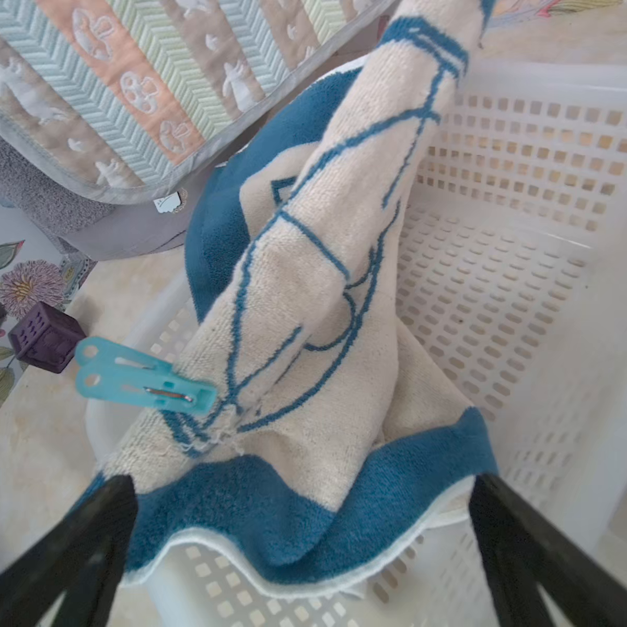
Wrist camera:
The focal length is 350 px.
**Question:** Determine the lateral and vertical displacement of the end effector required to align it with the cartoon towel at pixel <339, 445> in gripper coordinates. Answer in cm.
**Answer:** 2.1 cm to the right / 7.7 cm down

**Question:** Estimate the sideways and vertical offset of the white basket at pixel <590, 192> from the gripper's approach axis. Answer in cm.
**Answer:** 19.2 cm to the right / 4.4 cm up

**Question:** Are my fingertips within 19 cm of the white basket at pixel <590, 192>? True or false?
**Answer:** false

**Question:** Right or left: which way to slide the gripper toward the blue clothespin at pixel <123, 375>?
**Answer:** left

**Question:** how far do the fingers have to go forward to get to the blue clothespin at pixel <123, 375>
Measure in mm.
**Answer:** 47 mm

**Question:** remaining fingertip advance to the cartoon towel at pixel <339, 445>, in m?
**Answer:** 0.089 m

